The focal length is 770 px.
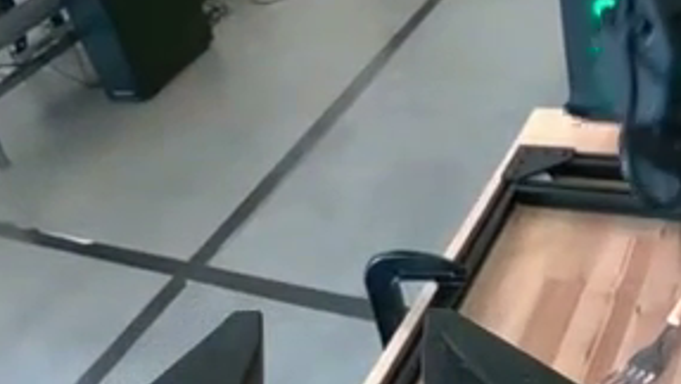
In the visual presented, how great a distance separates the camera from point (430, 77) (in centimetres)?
311.5

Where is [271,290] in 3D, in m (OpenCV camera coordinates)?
(-0.204, 0.287, 2.226)

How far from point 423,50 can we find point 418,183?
3.318ft

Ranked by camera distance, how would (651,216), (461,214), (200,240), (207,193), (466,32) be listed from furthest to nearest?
(466,32) > (207,193) > (200,240) > (461,214) > (651,216)

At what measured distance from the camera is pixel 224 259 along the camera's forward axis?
2412 mm

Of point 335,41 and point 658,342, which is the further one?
point 335,41

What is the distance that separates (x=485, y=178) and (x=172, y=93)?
180.1 centimetres

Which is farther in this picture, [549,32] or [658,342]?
[549,32]

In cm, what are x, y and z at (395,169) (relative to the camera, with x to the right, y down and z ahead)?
(17.7, -7.4, 260.0)

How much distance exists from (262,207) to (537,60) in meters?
1.203

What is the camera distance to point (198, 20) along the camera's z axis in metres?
3.921

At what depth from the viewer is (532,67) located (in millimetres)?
2934

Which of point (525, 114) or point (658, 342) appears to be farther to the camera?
point (525, 114)

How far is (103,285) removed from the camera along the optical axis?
2.455 meters

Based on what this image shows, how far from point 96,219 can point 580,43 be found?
178.1cm

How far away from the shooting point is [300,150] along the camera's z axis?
2.886 m

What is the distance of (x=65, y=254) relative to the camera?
266.6cm

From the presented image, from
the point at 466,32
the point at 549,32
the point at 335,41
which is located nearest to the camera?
the point at 549,32

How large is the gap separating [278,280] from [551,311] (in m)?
1.629

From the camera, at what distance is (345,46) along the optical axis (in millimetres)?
3597

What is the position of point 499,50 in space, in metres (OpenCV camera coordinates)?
(0.625, -0.560, 3.132)

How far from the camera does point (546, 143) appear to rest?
2.903 feet

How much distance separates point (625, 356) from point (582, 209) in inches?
7.76
